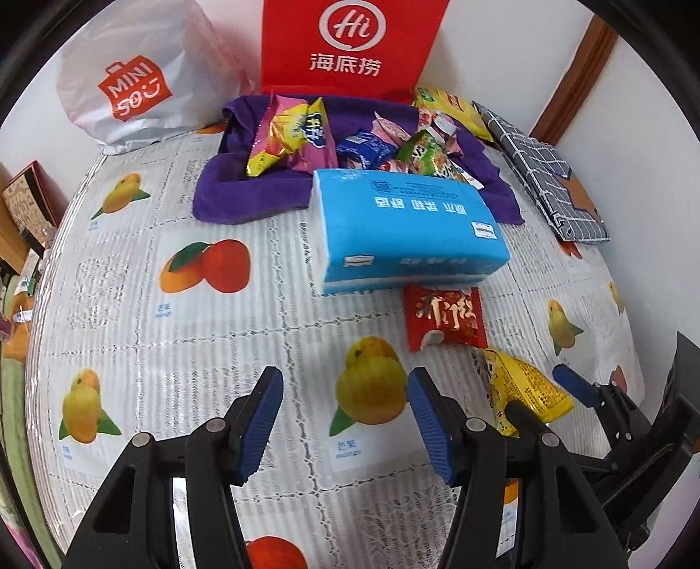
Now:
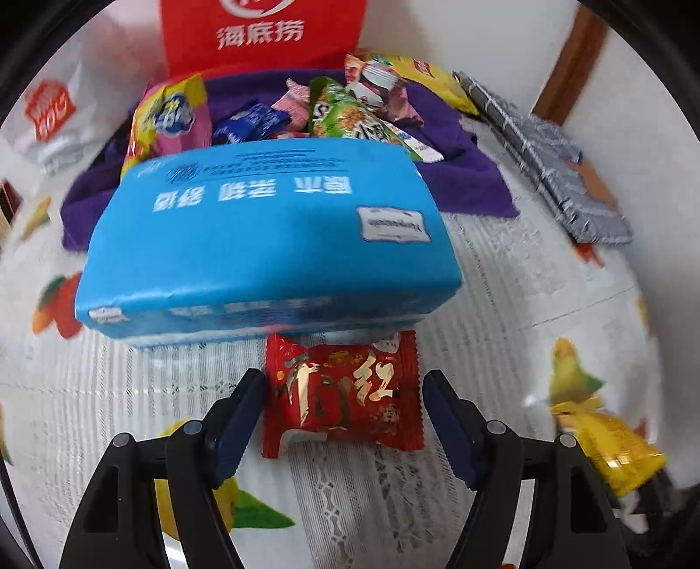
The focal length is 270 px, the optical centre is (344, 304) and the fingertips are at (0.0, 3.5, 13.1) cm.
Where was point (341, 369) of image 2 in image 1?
[452, 300]
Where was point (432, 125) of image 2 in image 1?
[471, 158]
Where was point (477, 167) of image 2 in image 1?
[504, 194]
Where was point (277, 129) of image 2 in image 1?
[387, 156]
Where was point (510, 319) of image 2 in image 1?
[522, 285]
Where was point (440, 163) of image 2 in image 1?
[483, 191]
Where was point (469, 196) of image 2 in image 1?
[497, 211]
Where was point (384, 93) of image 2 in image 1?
[446, 136]
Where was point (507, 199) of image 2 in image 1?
[517, 213]
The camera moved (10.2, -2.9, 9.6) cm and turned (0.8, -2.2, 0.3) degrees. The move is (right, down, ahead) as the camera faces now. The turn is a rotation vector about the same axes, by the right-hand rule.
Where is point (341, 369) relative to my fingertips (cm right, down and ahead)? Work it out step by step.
In image 1: (452, 300)
Lens distortion: too large to triangulate
Depth ~ 10.5 cm
Right of the camera = (x - centre x) * depth / focal length = (341 - 344) * 10.5 / 270 = -0.1 cm
Down from the camera = (y - centre y) * depth / focal length = (369 - 304) * 10.5 / 270 = 2.5 cm
From the fingertips = (right, down, depth) - fingertips = (-0.1, 2.5, 10.5) - (0.0, 3.5, 13.1) = (-0.1, -1.0, -2.6) cm
Would closing now pinch that exact spot? maybe
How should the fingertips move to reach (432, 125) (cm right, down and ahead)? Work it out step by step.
In image 1: (471, 158)
Lens distortion: too large to triangulate
Depth ~ 21.0 cm
Right of the camera ~ 8.6 cm
Down from the camera ~ -17.4 cm
From the fingertips = (right, down, depth) - fingertips = (8.6, -17.4, 21.0) - (0.0, 3.5, 13.1) = (8.6, -20.9, 7.9) cm
Would closing now pinch that exact spot? no
